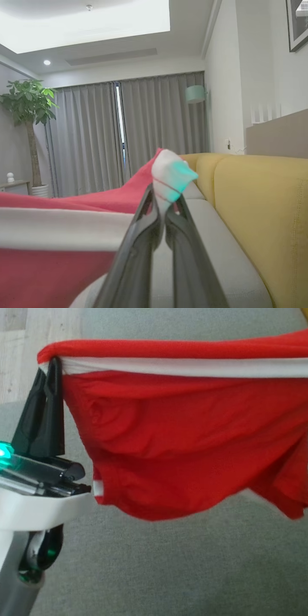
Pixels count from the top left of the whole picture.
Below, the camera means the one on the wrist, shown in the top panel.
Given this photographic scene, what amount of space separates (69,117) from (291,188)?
3929 mm

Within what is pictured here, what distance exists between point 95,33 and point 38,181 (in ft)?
7.568

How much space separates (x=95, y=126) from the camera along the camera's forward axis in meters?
3.855

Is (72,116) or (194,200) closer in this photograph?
(194,200)

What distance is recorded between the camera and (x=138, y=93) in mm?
3798

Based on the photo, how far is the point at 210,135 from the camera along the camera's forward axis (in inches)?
138.95

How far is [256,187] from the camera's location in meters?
0.742

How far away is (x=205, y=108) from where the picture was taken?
367.4 centimetres

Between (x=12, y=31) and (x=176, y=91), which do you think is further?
(x=176, y=91)

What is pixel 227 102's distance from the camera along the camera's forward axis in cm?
226.2

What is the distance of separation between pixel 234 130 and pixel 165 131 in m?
1.812

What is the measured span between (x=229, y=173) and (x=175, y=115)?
8.761 feet

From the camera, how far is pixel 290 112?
152.0cm

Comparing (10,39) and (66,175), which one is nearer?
(10,39)

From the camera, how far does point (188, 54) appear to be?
3.688m

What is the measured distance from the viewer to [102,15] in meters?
2.716

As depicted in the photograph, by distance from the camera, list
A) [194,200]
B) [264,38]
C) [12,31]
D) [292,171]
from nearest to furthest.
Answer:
1. [292,171]
2. [194,200]
3. [264,38]
4. [12,31]

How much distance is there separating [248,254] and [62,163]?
3724 mm

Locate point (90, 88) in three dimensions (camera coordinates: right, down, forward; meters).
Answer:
(-1.127, -1.154, 3.890)

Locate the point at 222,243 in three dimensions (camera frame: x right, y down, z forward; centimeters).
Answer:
(27.7, 36.4, 82.3)

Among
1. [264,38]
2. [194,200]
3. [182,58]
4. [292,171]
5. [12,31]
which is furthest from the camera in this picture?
[182,58]

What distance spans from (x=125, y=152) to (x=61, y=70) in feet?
6.050

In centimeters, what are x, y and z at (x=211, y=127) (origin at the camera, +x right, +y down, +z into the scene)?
(89.7, -40.6, 330.6)
